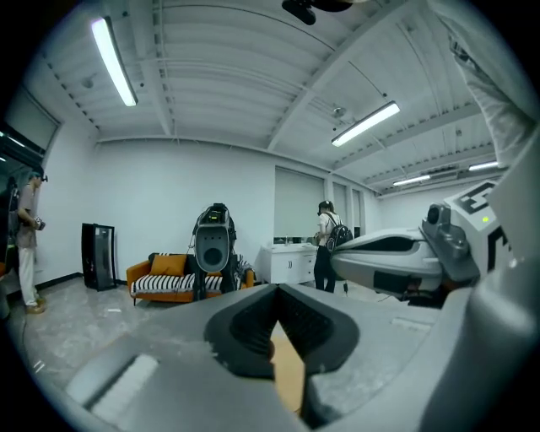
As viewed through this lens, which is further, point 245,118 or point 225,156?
point 225,156

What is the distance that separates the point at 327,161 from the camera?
292.0cm

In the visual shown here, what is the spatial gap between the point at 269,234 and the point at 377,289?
95.16 inches

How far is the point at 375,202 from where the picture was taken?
399.9cm

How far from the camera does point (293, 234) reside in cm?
274.5

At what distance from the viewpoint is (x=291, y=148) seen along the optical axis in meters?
2.49

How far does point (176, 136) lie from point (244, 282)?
272.2 cm

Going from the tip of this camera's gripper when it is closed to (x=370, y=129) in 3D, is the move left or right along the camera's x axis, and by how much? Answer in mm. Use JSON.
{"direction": "right", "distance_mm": 1670}

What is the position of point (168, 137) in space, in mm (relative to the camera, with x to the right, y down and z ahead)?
(-1936, -1513, 1702)

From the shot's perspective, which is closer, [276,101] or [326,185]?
[276,101]

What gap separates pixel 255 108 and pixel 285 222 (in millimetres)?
2144

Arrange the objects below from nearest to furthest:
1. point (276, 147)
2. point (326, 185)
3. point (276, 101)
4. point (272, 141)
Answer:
point (276, 101)
point (272, 141)
point (276, 147)
point (326, 185)

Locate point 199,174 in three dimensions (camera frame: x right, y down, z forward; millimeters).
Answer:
(-1328, -809, 2024)

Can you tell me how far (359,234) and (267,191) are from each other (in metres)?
3.35

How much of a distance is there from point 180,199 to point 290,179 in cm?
224.8

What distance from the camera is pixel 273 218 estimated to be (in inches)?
99.16

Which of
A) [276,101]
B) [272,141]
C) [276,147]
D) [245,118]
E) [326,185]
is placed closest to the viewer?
[276,101]

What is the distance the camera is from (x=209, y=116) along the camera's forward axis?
5.358ft

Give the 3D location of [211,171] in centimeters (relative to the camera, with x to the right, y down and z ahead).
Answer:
(-113.9, -87.0, 211.0)

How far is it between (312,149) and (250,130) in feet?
4.48

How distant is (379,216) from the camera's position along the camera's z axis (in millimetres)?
4040

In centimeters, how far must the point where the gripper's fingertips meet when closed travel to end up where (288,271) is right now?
207.4

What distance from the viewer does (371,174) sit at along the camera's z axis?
124.63 inches

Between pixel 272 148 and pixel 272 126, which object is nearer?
pixel 272 126

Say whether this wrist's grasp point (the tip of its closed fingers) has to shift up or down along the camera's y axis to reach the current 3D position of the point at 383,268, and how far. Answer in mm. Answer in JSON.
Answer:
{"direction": "up", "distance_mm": 23}

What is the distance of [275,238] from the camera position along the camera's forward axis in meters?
2.57

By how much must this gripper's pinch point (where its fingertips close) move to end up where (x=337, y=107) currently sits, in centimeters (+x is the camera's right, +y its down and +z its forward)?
(76.0, -140.0, 103.5)
